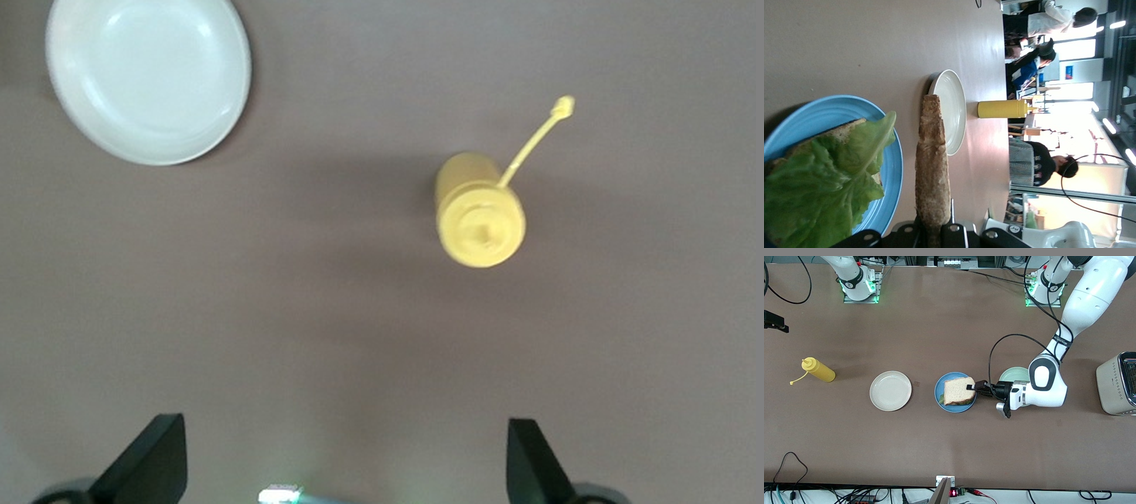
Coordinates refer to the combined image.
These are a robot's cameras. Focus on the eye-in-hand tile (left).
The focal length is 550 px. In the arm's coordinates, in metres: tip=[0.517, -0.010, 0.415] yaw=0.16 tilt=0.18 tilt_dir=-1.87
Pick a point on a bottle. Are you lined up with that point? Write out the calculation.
Bottle: at (481, 224)
Going straight down, the gripper lands at: (405, 178)
Error right in the picture ~ 0.062 m
Error up in the picture ~ -0.002 m
Picture right, in the arm's axes = (cos(yaw), sin(yaw)) = (cos(0.16), sin(0.16)) = (0.987, 0.159)
Picture up, in the arm's axes = (-sin(yaw), cos(yaw)) = (-0.159, 0.987)
Move = error right * picture right + error up * picture up = 0.062 * (0.987, 0.159) + (-0.002) * (-0.159, 0.987) = (0.062, 0.008) m
Goal = tip + move = (0.517, -0.010) + (0.062, 0.008) = (0.579, -0.002) m
Distance to move = sqrt(0.062**2 + 0.008**2) = 0.063 m
Lined up (within 0.02 m)? 0.063 >= 0.02, so no
